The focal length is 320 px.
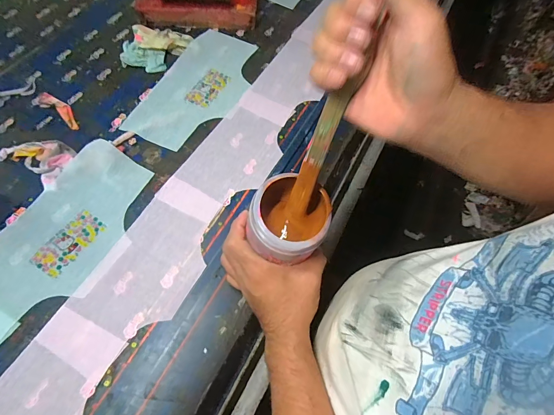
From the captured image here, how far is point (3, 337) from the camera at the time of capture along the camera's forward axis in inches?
16.44

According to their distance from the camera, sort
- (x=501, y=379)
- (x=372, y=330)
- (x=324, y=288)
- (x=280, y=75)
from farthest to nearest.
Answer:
(x=280, y=75), (x=324, y=288), (x=372, y=330), (x=501, y=379)

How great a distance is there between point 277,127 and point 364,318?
395 millimetres

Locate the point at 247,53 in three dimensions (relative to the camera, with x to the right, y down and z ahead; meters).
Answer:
(-0.065, -0.335, 0.703)

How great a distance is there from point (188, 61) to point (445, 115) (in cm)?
55.5

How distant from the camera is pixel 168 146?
1.890 feet

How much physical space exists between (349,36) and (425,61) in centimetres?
6.1

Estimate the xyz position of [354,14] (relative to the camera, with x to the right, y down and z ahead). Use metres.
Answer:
(0.060, -0.149, 0.251)

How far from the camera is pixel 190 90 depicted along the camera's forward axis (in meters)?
0.64

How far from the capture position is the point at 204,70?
662 millimetres

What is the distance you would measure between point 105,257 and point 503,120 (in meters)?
0.51

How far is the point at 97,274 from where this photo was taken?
18.19 inches

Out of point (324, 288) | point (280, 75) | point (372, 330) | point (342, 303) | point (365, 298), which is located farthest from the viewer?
point (280, 75)

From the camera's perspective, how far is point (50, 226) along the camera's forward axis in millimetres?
490

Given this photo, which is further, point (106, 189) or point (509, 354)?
point (106, 189)

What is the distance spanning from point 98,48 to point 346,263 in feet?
2.20

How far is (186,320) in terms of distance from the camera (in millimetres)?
447

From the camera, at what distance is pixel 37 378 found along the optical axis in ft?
1.32

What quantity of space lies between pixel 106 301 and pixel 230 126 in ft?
1.16

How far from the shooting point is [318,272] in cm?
39.6

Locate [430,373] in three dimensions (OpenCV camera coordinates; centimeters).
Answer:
(12.4, 13.4, 26.1)

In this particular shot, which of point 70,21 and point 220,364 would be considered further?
point 70,21
